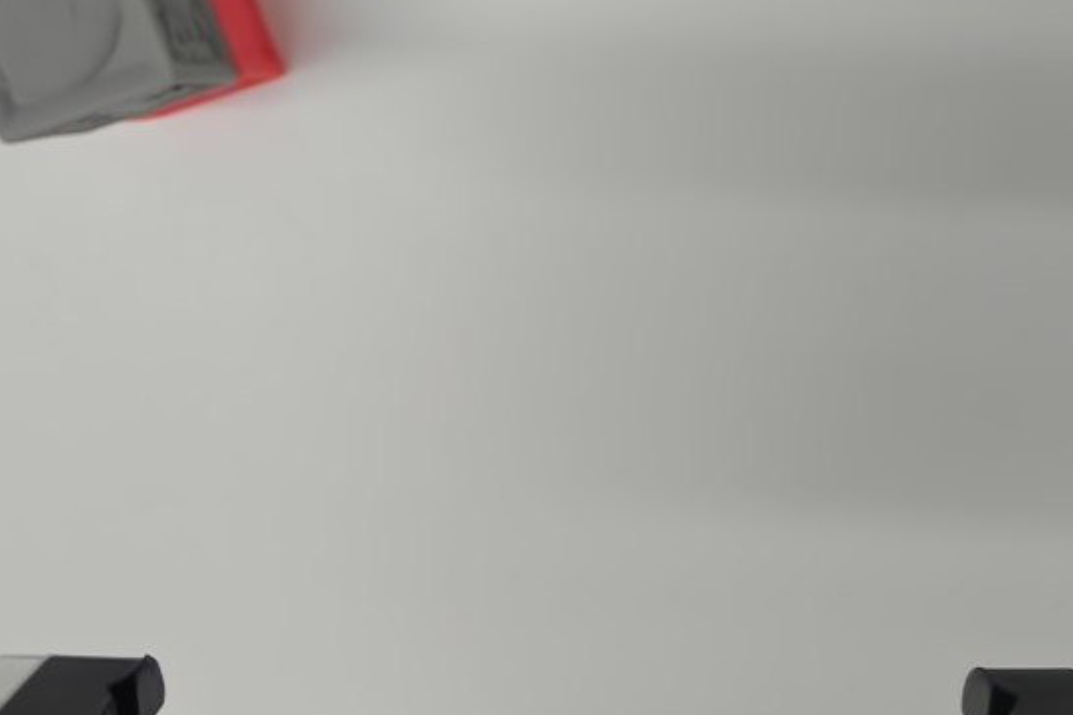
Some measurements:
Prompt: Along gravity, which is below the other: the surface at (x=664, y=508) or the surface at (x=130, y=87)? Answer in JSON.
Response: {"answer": "surface at (x=664, y=508)"}

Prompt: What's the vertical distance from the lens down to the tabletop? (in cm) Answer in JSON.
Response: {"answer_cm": 39.7}

